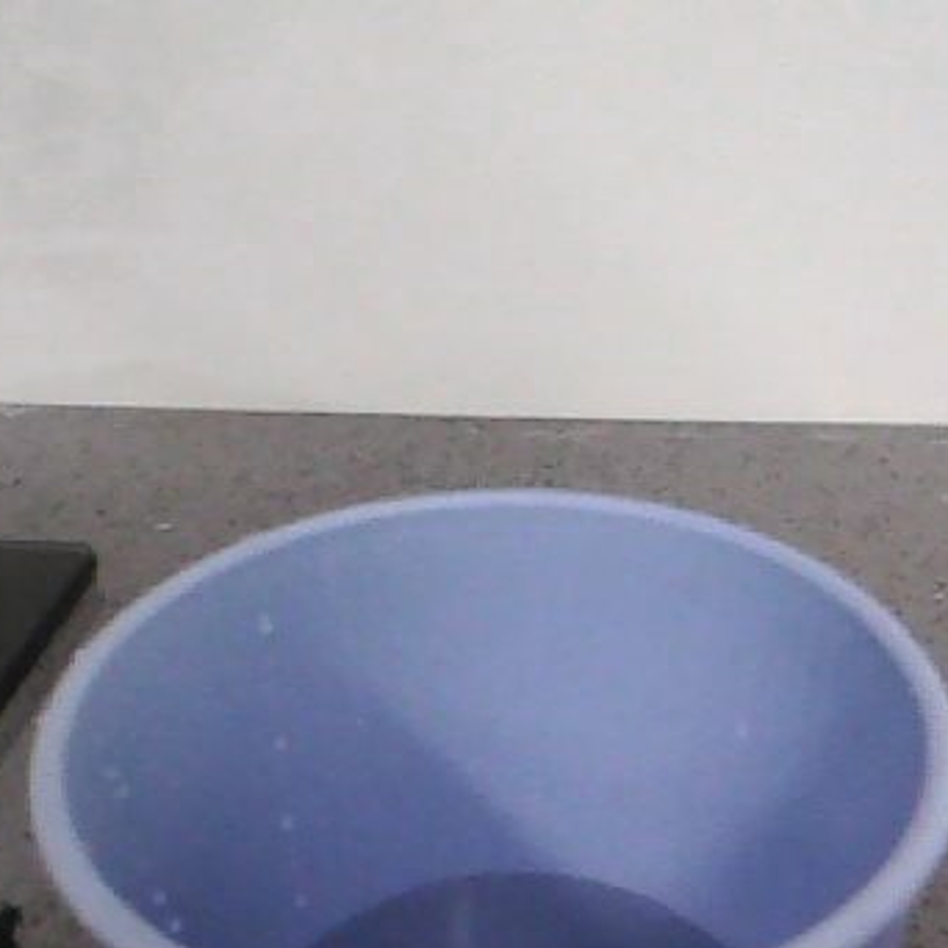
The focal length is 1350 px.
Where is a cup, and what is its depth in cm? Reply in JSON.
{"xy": [494, 832], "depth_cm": 16.8}
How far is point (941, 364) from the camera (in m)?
0.435
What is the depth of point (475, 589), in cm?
16.2
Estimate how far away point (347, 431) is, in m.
0.437
